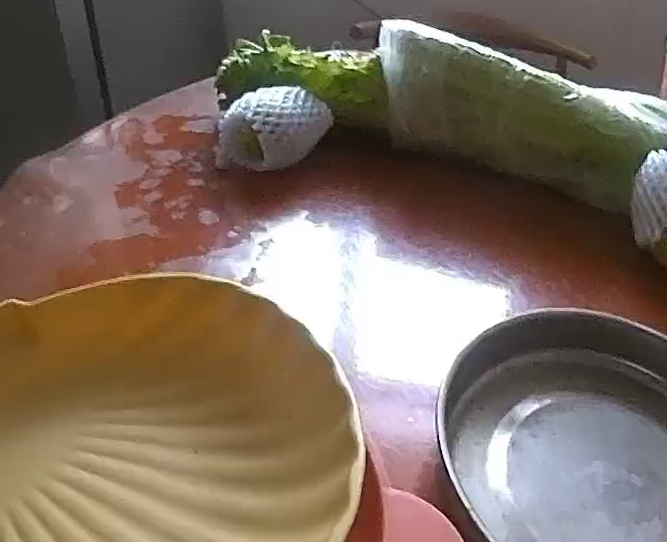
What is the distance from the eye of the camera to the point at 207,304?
17.5 cm

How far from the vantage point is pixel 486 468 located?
19.5 cm

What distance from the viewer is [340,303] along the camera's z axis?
0.270 meters

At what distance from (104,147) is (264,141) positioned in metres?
0.146

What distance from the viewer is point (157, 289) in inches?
7.04

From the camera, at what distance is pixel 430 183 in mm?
385

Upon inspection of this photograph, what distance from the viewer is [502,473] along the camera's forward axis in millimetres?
194

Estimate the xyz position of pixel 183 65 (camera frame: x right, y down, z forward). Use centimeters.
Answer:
(-26.2, -40.6, 113.1)

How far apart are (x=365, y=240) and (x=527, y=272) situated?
8.4 centimetres

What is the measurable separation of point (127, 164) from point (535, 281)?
270 mm

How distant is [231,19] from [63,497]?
1349mm

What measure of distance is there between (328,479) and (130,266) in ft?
0.656

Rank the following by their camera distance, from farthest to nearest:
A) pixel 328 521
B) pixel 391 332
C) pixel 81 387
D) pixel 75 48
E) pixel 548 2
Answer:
pixel 548 2
pixel 75 48
pixel 391 332
pixel 81 387
pixel 328 521

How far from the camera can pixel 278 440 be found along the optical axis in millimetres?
141

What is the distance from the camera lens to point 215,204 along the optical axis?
0.349 metres

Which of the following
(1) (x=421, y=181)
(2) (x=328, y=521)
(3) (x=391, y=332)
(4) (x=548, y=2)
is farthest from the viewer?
(4) (x=548, y=2)

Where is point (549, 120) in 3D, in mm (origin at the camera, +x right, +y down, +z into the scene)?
(132, -96, 354)

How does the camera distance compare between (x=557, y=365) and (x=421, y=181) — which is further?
(x=421, y=181)

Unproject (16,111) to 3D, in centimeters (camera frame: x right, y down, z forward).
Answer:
(-43.8, -25.9, 80.9)

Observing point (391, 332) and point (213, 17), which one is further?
point (213, 17)

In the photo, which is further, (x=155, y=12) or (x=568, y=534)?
(x=155, y=12)

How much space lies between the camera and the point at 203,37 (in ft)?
3.980

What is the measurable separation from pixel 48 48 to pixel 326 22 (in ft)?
2.314
